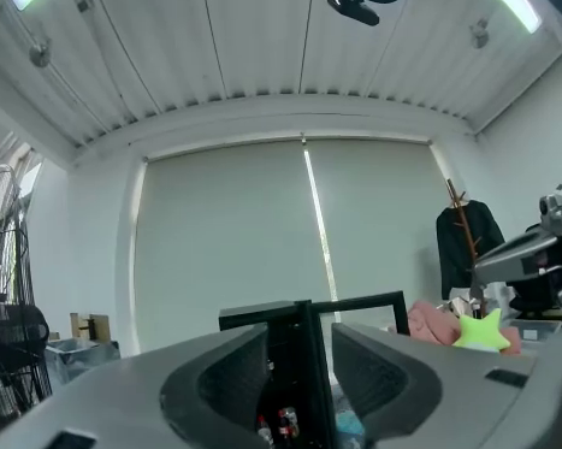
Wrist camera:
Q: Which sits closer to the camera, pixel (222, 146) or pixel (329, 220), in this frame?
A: pixel (329, 220)
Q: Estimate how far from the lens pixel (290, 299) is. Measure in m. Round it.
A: approx. 1.5 meters
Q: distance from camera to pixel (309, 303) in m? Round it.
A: approx. 0.7 meters
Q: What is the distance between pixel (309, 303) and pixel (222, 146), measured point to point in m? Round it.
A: approx. 1.9 meters
